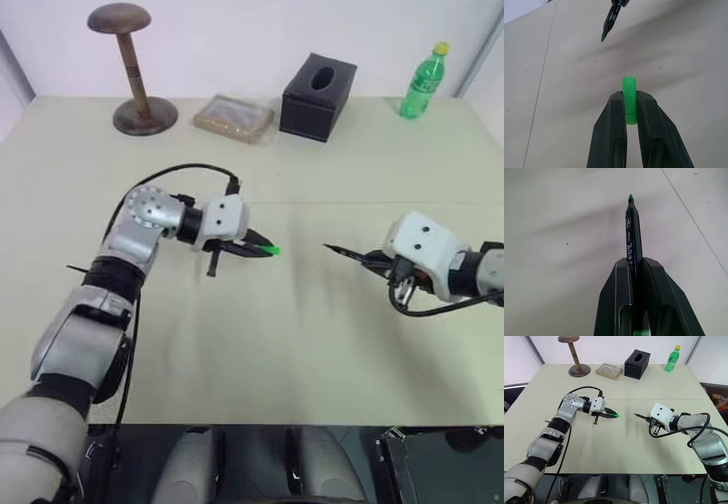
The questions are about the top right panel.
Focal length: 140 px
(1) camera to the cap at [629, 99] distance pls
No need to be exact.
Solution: 9 cm.
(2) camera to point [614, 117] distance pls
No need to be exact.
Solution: 7 cm.
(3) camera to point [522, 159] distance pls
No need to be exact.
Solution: 20 cm.
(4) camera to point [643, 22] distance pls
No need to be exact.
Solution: 25 cm.
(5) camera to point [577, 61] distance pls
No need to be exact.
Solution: 26 cm.
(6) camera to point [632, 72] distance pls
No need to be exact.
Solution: 21 cm.
